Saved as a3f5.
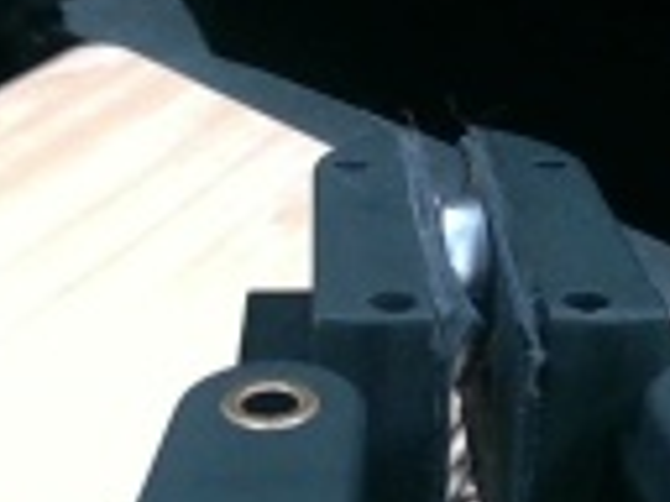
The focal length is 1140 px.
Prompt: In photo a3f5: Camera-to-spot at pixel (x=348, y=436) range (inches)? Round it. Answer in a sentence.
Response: The z-distance from the camera to the spot at pixel (x=348, y=436) is 3 inches.

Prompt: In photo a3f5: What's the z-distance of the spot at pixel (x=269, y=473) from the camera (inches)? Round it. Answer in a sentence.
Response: The z-distance from the camera to the spot at pixel (x=269, y=473) is 3 inches.

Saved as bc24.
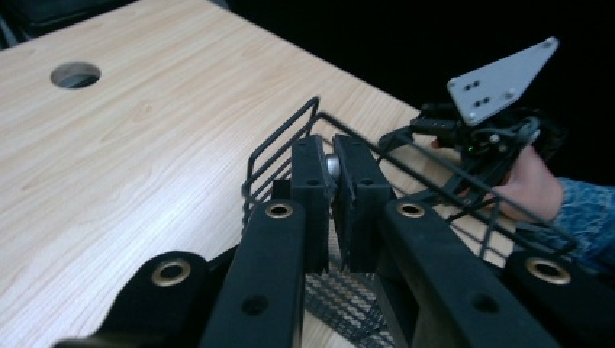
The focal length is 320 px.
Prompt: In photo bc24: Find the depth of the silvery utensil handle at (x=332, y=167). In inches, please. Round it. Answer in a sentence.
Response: From where the picture was taken, the silvery utensil handle at (x=332, y=167) is about 4 inches away.

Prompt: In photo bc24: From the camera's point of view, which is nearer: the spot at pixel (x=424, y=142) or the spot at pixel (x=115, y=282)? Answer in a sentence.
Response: For the spot at pixel (x=424, y=142) versus the spot at pixel (x=115, y=282), closer to the camera is the spot at pixel (x=115, y=282).

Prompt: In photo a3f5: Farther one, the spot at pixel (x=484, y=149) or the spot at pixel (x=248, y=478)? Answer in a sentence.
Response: Of the two, the spot at pixel (x=484, y=149) and the spot at pixel (x=248, y=478), the farther is the spot at pixel (x=484, y=149).

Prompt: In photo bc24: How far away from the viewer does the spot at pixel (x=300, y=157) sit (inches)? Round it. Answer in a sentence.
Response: The spot at pixel (x=300, y=157) appears at a camera distance of 4 inches.

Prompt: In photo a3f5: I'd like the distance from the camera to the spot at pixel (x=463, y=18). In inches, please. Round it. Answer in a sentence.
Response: The camera is separated from the spot at pixel (x=463, y=18) by 53 inches.

